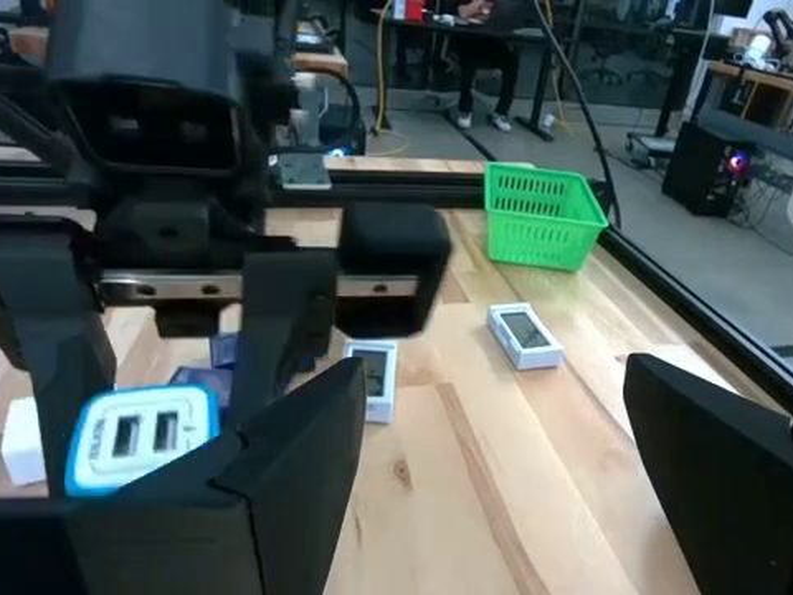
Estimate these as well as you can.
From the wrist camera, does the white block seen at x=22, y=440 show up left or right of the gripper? left
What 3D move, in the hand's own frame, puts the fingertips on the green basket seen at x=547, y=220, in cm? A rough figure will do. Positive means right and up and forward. 7, -5, 39
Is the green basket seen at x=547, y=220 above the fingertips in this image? Yes
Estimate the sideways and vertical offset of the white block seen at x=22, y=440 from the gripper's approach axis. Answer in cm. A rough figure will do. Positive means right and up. -21, -9
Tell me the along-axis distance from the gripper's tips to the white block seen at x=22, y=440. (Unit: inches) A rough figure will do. 4
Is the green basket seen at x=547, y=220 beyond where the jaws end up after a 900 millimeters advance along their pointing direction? No
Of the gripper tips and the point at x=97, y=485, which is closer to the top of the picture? The gripper tips
